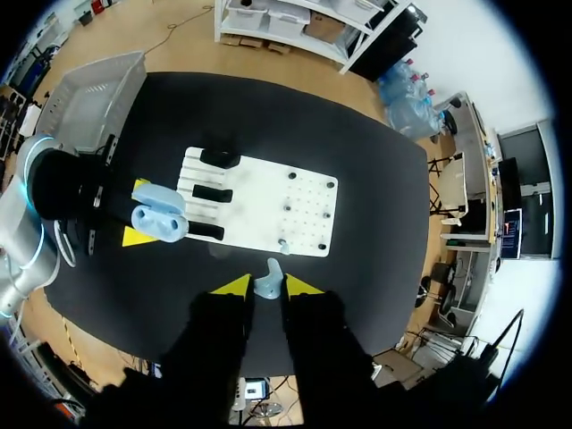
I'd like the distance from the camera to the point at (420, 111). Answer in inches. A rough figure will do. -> 40
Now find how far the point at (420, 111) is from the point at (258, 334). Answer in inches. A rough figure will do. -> 68
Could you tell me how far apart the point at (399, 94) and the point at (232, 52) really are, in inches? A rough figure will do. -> 56
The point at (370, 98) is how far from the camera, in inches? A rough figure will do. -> 53
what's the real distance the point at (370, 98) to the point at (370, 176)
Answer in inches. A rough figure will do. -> 58
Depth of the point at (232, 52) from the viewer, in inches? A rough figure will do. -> 43
